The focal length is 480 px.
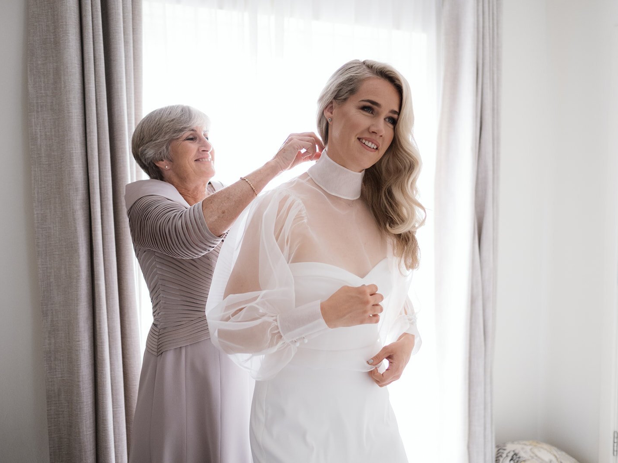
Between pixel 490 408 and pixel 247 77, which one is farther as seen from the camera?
pixel 490 408

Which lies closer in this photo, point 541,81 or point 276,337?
point 276,337

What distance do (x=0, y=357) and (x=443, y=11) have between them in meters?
2.64

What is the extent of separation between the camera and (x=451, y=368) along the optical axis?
2.65m

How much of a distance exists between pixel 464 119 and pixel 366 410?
1.81 m

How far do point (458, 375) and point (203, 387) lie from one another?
1.65 m

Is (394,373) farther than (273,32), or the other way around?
(273,32)

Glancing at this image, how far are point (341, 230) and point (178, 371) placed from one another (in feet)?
2.19

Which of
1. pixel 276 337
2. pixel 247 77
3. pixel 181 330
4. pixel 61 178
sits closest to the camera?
pixel 276 337

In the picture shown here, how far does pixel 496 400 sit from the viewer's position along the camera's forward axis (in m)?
2.95

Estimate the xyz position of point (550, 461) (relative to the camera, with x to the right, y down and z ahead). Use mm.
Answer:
(1333, 1275, 2643)

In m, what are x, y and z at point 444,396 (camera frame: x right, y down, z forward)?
(0.75, 0.92, 2.65)

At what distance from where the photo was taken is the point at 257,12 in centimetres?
221

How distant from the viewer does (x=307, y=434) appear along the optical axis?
48.9 inches

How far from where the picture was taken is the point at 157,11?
2.07m

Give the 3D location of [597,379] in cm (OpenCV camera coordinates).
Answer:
(163, 84, 270)

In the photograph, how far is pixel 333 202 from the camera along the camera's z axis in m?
1.40

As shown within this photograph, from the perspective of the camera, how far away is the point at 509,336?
9.74 feet

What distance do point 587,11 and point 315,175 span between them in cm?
230

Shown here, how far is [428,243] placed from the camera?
106 inches

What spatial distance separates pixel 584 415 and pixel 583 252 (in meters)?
0.95

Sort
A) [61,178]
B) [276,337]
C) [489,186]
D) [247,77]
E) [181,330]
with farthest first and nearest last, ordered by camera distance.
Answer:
[489,186] → [247,77] → [61,178] → [181,330] → [276,337]

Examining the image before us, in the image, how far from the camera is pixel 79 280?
1.85m
